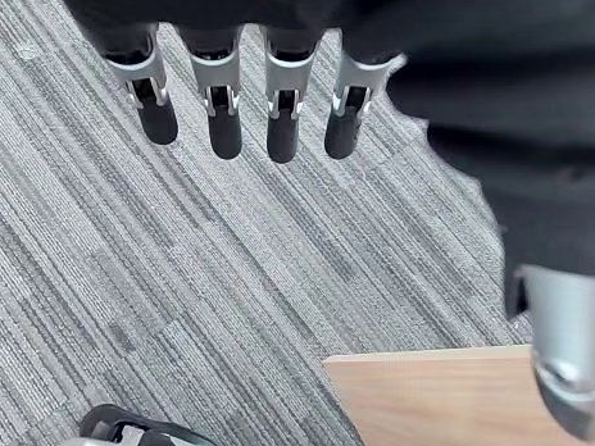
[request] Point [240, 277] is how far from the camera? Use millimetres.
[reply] 591 millimetres.
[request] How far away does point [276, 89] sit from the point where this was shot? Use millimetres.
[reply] 145 millimetres.
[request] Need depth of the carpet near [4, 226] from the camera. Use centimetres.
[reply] 50.6 centimetres.
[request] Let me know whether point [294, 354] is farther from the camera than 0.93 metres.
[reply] No.
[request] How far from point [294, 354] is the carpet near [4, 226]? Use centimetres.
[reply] 44.7 centimetres.
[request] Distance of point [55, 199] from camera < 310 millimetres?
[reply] No.
